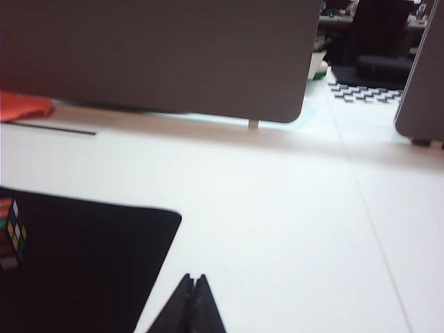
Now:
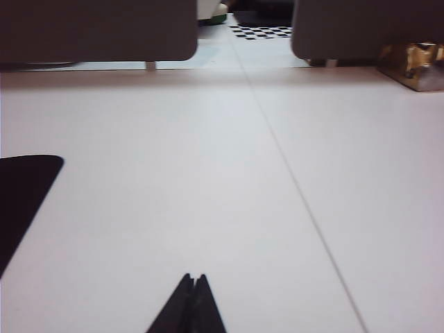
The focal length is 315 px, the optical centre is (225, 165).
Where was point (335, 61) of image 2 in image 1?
[440, 143]
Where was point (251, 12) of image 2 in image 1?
[350, 69]
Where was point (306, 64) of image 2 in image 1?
[408, 141]
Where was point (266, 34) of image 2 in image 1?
[365, 96]
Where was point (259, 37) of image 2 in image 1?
[358, 99]
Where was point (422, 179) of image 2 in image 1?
out of view
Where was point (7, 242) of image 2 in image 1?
[139, 293]
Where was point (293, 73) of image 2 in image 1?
[393, 151]
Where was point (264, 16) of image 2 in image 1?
[364, 76]
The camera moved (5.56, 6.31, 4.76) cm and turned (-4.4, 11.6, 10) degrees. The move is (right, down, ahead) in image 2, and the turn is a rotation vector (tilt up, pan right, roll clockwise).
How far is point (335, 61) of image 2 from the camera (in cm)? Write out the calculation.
In image 1: (440, 143)
Lens distortion: small
Without the rotation = (440, 143) rotated by (4.4, -11.6, -10) degrees = (351, 94)
Parallax in y = 94 - 61 = 33 px
Pixels from centre = 94 - 165 = -71 px
Depth = (focal length * move down - pixels from centre * move ahead) / parallax = (315 * 6.31 - (-71) * 4.76) / 33 = (1987.65 - (-337.96)) / 33 = 2325.61 / 33 = 70.5 cm
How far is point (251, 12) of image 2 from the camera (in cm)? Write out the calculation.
In image 1: (350, 69)
Lens distortion: small
Without the rotation = (350, 69) rotated by (4.4, -11.6, -10) degrees = (264, 33)
Parallax in y = 33 - 12 = 21 px
Pixels from centre = 33 - 165 = -132 px
Depth = (focal length * move down - pixels from centre * move ahead) / parallax = (315 * 6.31 - (-132) * 4.76) / 21 = (1987.65 - (-628.32)) / 21 = 2615.97 / 21 = 124.6 cm
